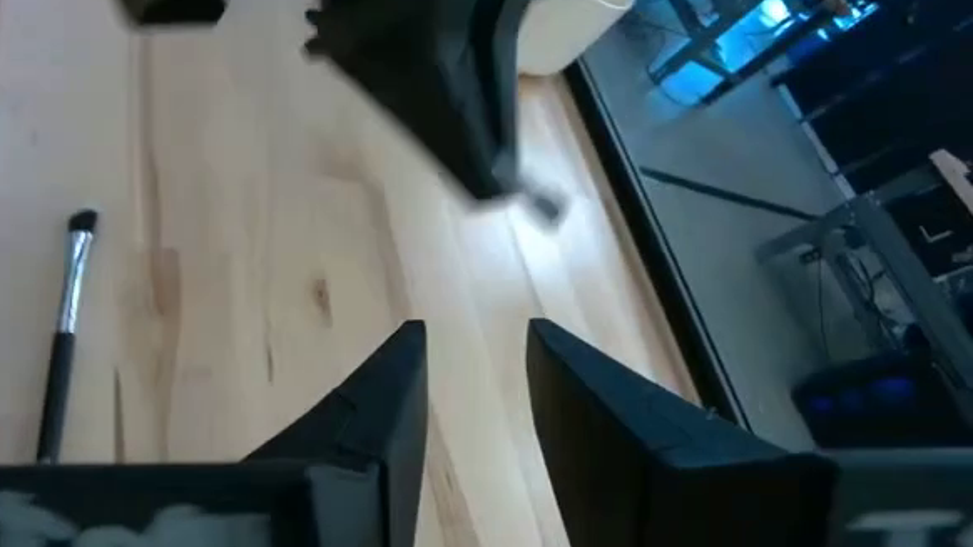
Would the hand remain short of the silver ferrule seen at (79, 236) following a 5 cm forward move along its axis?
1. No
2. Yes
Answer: 2. Yes
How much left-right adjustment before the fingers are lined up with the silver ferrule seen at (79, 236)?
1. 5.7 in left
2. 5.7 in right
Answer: 1. 5.7 in left
